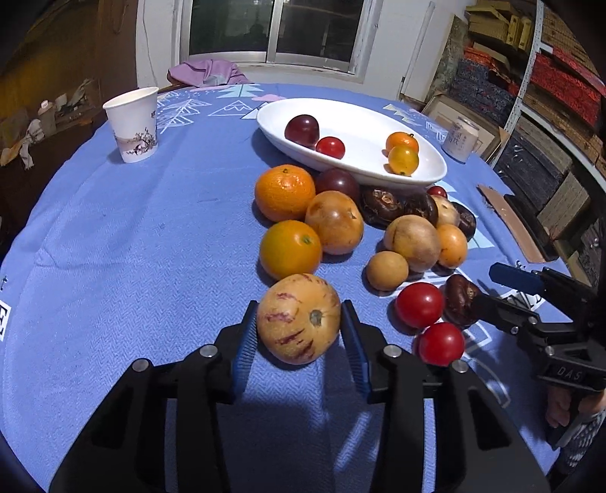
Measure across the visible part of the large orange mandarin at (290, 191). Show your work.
True size ~ 4.4 cm
Edge pixels: (255, 196), (314, 188)
Apparent size = sqrt((314 - 255)**2 + (196 - 188)**2) = 60 px
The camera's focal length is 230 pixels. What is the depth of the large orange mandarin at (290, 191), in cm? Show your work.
Depth = focal length * true size / apparent size = 230 * 4.4 / 60 = 16.9 cm
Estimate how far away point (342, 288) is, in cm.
15.3
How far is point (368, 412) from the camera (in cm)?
10.0
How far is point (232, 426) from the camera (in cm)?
8.8
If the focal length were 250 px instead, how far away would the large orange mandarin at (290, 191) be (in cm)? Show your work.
Depth = focal length * true size / apparent size = 250 * 4.4 / 60 = 18.3 cm
